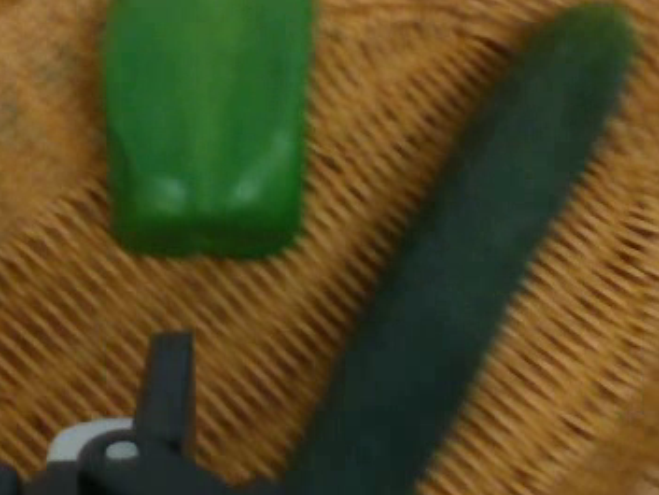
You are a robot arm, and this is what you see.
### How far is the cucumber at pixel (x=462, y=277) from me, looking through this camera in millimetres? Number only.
311

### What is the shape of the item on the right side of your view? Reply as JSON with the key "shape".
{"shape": "long cylinder with a rounded end"}

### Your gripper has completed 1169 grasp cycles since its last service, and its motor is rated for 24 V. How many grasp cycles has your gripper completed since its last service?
My gripper has completed 1169 grasp cycles since its last service.

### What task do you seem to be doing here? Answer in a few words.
Picking up vegetables, it seems.

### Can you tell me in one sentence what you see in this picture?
A green bell pepper and a dark green cucumber lie on a woven wicker surface, with part of my gripper showing at the lower left.

